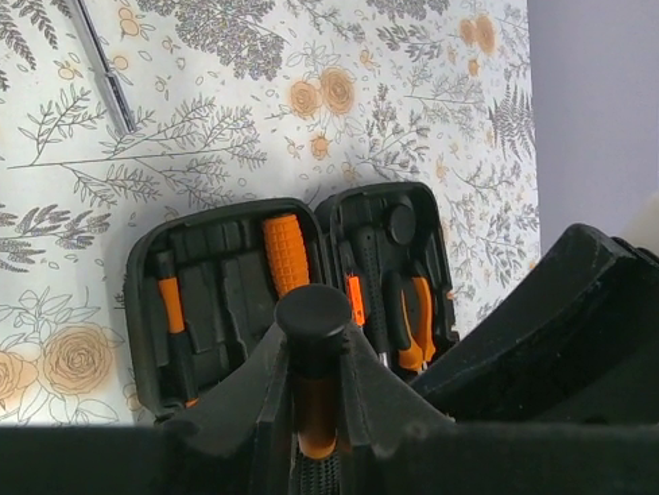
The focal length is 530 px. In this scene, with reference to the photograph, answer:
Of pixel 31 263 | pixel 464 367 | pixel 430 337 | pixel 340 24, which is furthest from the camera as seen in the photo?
pixel 430 337

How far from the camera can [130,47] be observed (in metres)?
0.319

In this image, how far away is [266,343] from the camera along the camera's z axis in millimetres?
121

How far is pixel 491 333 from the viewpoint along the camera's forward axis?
0.166 metres

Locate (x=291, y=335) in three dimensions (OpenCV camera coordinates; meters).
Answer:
(-0.008, 0.018, 0.105)

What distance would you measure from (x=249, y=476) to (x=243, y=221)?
0.302 metres

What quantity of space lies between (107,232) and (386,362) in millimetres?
246

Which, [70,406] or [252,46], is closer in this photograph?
[70,406]

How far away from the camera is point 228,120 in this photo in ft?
1.201

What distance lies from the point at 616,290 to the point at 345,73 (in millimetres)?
341

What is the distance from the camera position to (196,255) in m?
0.318

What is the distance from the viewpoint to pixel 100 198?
302 mm

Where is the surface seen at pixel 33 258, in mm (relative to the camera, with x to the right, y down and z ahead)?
(-157, 6, 276)

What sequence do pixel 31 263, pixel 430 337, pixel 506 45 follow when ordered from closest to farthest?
pixel 31 263 → pixel 430 337 → pixel 506 45

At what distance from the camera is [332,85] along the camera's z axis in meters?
0.439

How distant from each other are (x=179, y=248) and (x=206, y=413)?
0.240m

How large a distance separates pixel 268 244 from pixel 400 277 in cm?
14.7

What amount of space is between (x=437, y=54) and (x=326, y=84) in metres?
0.176

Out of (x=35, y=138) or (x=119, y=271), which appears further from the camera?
(x=119, y=271)

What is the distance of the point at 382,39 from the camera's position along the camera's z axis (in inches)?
19.22

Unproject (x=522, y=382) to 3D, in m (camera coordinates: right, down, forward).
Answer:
(0.061, 0.043, 0.164)

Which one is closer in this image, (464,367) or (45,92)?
(464,367)

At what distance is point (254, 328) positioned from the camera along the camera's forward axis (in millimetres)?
351
